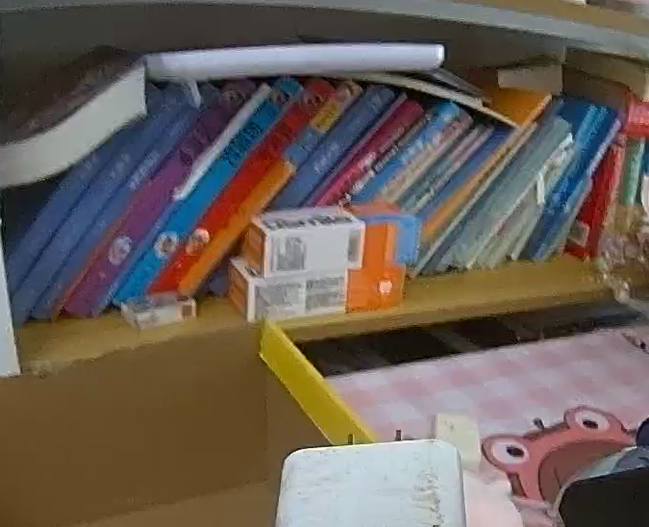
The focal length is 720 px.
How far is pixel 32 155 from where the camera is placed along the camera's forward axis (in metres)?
0.478

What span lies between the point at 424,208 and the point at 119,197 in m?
0.286

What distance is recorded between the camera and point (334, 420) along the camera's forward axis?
1.119ft

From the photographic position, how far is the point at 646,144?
0.841 m

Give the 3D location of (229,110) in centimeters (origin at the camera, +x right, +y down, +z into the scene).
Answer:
(-7.8, -12.7, 58.0)

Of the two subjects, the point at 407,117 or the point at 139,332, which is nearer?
the point at 139,332

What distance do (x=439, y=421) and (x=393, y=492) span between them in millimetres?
345

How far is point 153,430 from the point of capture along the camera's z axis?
408 mm

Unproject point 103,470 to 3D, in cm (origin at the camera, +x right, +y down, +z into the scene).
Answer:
(-13.4, 11.9, 40.1)

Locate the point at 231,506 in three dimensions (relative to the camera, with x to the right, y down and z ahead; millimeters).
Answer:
(-61, 151, 433)

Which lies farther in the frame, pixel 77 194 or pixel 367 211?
pixel 367 211

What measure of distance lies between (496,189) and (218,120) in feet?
0.981

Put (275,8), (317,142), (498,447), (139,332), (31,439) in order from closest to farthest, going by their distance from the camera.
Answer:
(31,439) < (498,447) < (139,332) < (317,142) < (275,8)

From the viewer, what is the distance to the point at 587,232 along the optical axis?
798 mm

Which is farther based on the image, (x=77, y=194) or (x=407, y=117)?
(x=407, y=117)

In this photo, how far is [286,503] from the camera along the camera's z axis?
0.148 metres

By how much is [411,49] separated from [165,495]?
14.02 inches

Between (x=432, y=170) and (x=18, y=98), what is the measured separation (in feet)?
1.305

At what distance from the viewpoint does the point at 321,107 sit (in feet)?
2.016

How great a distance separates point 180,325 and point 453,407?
0.232m

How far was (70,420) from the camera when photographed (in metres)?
0.381

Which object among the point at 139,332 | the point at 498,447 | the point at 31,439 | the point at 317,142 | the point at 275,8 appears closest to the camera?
the point at 31,439

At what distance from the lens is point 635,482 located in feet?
0.537
